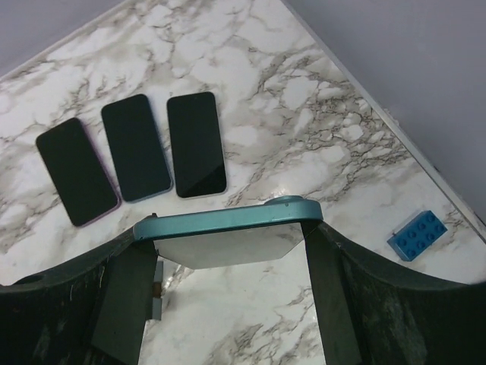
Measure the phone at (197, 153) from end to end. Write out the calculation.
Physical size: about 14.4 cm
Edges: (190, 94), (202, 195)
Size in the image = sqrt((202 - 190)^2 + (195 - 94)^2) = 102 px
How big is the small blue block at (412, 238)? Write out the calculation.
Physical size: about 6.5 cm
Edges: (396, 252), (437, 218)
Size in the image = sqrt((437 - 396)^2 + (252 - 218)^2) = 53 px
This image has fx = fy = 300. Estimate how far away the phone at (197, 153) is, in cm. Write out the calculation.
Distance from the camera = focal length * physical size / size in the image = 300 * 14.4 / 102 = 42.4 cm
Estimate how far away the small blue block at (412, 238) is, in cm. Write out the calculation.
Distance from the camera = focal length * physical size / size in the image = 300 * 6.5 / 53 = 36.8 cm
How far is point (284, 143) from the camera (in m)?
0.413
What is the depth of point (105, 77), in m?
0.439
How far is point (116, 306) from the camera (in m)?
0.096
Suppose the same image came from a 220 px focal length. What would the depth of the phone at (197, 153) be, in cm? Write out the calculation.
Distance from the camera = focal length * physical size / size in the image = 220 * 14.4 / 102 = 31.1 cm
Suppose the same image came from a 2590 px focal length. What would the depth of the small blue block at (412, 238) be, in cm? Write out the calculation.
Distance from the camera = focal length * physical size / size in the image = 2590 * 6.5 / 53 = 317.6 cm
